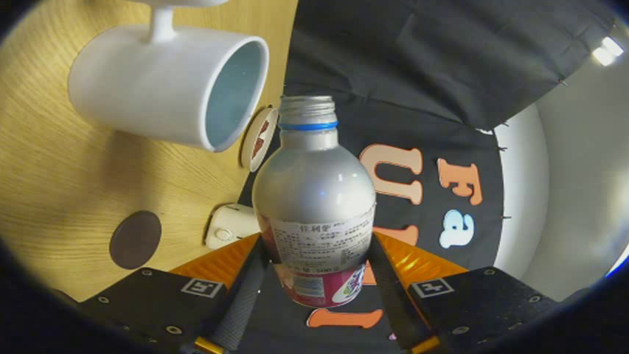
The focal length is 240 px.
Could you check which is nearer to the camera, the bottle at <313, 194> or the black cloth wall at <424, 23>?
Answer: The bottle is the nearer one.
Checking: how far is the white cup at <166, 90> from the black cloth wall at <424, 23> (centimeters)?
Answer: Roughly 82.0 centimeters in a straight line.
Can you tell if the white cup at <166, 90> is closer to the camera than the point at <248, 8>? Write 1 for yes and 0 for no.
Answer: 1
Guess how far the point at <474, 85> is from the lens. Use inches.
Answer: I'd say 30.2 inches.
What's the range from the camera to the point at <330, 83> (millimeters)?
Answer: About 945 millimeters from the camera.
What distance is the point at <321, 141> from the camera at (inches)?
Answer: The camera is 4.2 inches from the point at <321, 141>.
